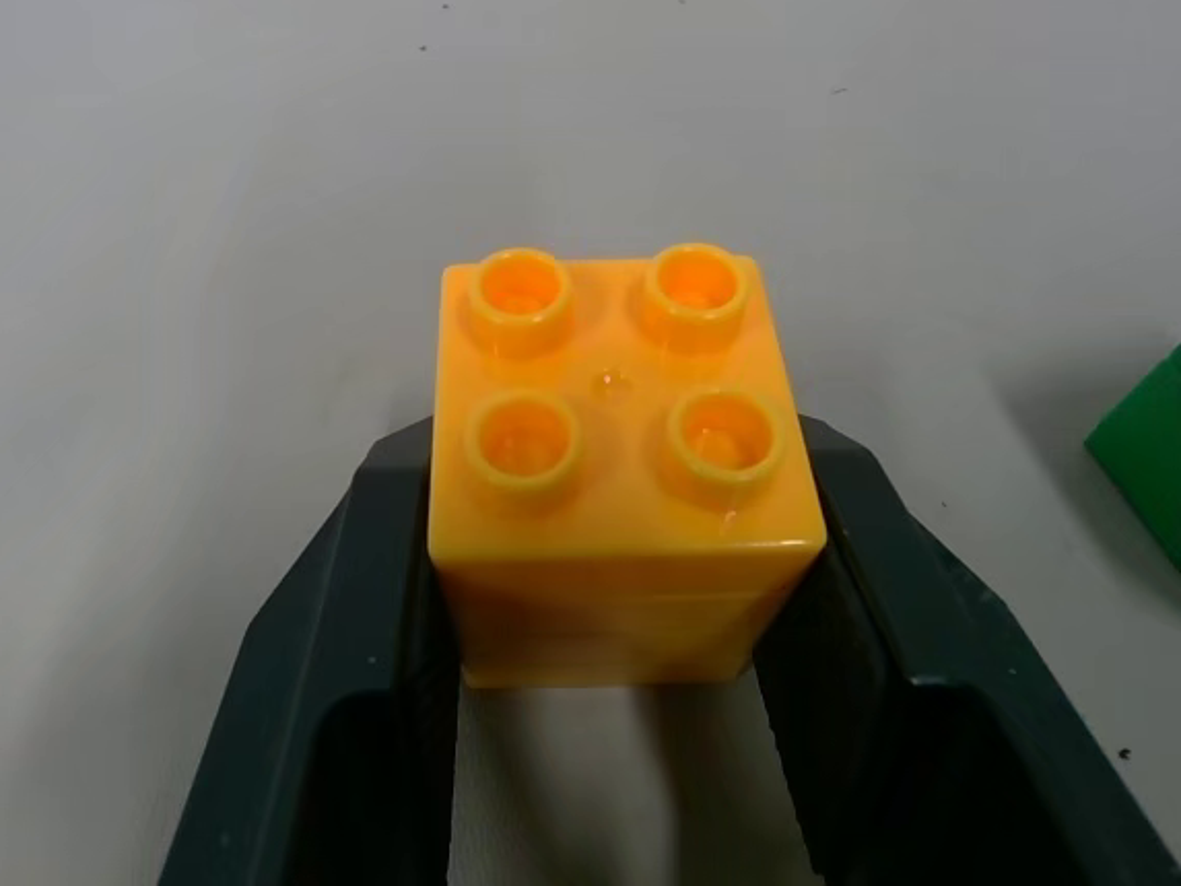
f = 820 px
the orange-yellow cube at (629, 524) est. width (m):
0.03
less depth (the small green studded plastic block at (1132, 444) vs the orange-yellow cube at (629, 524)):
orange-yellow cube
